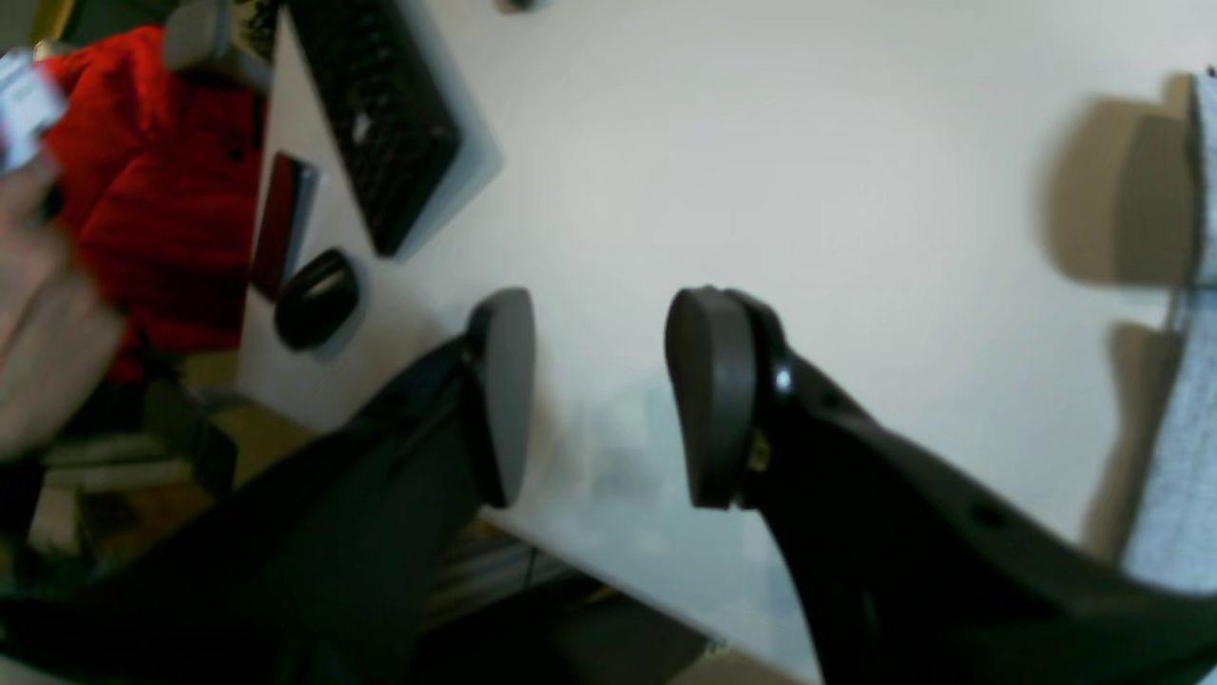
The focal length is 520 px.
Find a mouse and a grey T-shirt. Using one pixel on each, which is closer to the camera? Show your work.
Mouse: pixel (315, 298), depth ~ 41.9 cm
Grey T-shirt: pixel (1178, 429), depth ~ 16.4 cm
Comparison: 16.4 < 41.9
Closer to the camera: grey T-shirt
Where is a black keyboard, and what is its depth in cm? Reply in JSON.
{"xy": [375, 115], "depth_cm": 37.9}
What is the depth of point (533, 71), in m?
0.335
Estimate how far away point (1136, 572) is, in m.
0.165
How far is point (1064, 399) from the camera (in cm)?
18.1
